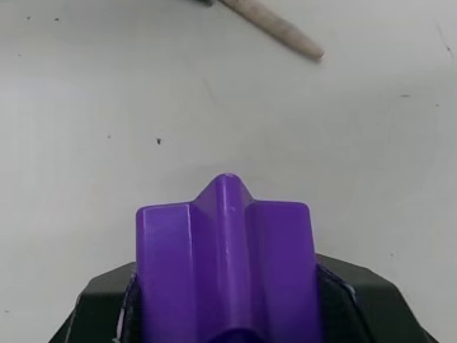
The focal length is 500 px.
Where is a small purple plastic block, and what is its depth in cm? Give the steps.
Location: (224, 259)
Edges: (141, 286), (314, 272)
Size in pixels = √((314 − 141)² + (286 − 272)²) = 174 px
Physical size ≈ 2.9 cm
Depth = focal length × physical size / size in pixels = 500 × 2.9 / 174 = 8.3 cm
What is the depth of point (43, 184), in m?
0.123
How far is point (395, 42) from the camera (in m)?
0.138
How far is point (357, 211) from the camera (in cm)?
11.8
